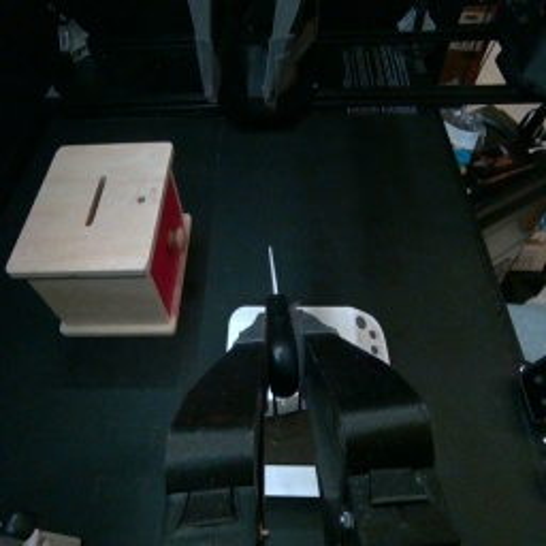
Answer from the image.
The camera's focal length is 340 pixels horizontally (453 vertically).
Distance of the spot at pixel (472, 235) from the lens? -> 18.8 in
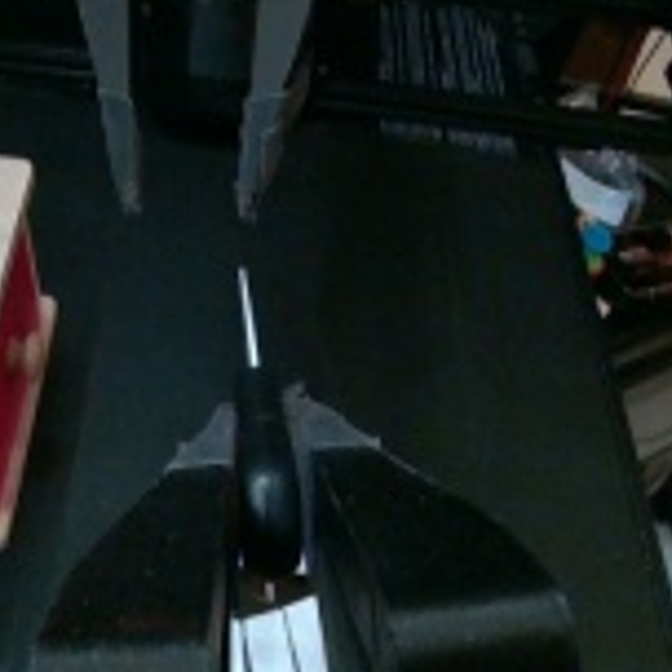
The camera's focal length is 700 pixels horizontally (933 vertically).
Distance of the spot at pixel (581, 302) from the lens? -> 23.3 in
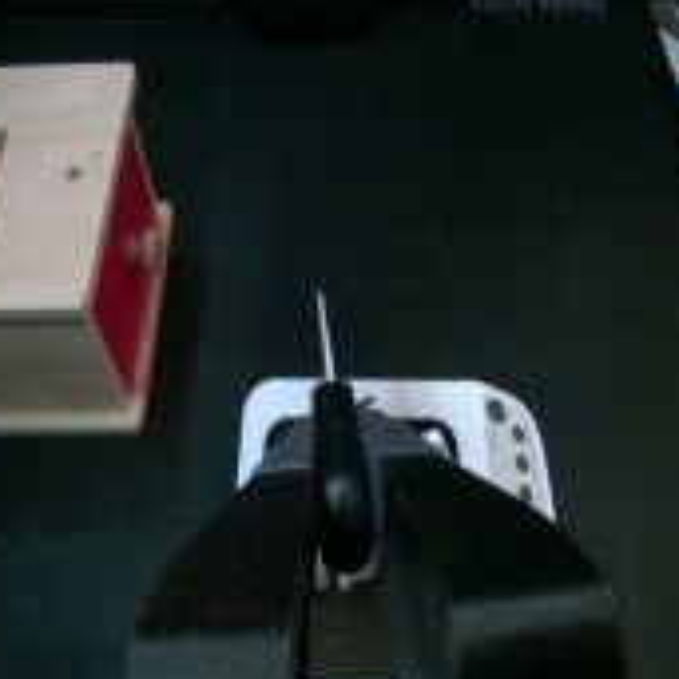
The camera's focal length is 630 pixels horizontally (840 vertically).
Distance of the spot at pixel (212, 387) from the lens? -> 16.5 in
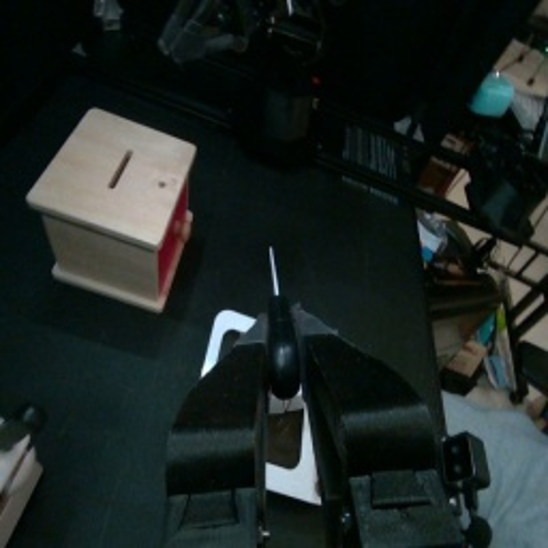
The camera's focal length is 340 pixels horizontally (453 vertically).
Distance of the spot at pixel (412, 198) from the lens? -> 28.5 in
